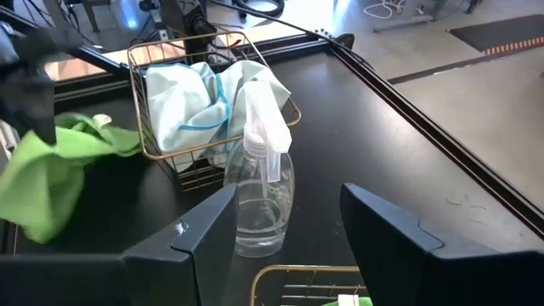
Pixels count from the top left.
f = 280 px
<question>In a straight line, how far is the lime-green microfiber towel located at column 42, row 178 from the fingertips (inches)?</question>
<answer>14.1 inches</answer>
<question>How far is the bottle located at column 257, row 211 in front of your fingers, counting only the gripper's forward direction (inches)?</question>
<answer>6.7 inches</answer>
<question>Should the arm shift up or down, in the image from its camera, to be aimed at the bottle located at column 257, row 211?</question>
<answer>Down</answer>
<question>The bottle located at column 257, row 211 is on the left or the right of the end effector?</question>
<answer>Left</answer>
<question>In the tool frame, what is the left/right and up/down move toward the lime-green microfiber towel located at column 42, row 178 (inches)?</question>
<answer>Left 11.2 inches, then down 3.5 inches</answer>
